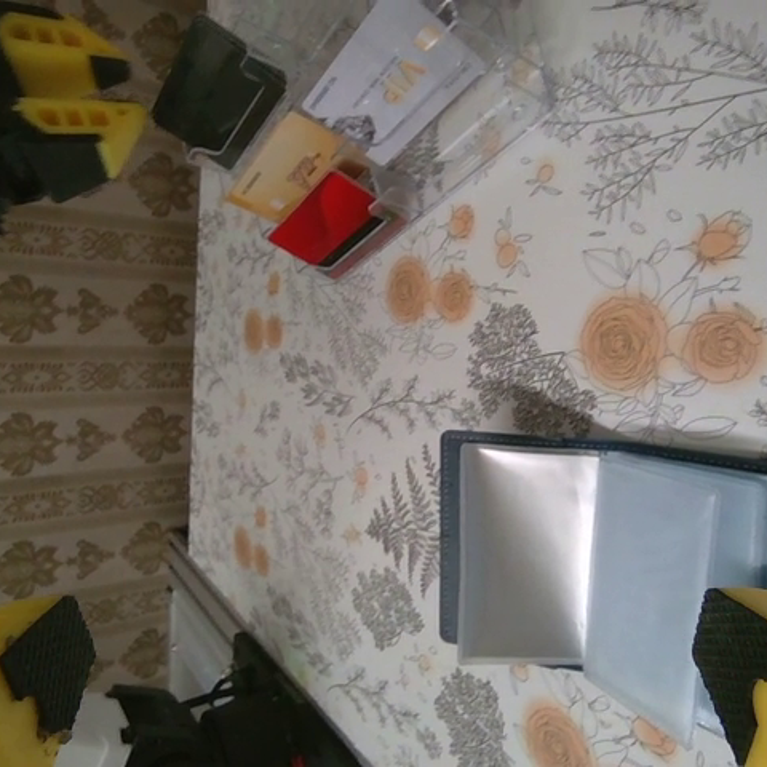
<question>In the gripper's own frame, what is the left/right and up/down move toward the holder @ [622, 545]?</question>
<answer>Right by 95 mm, down by 94 mm</answer>
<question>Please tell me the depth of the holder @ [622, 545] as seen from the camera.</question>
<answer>~252 mm</answer>
